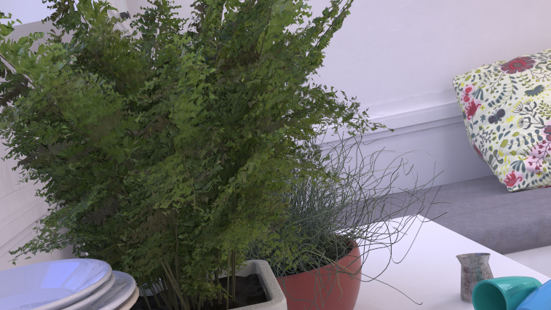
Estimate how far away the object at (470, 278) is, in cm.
93.5
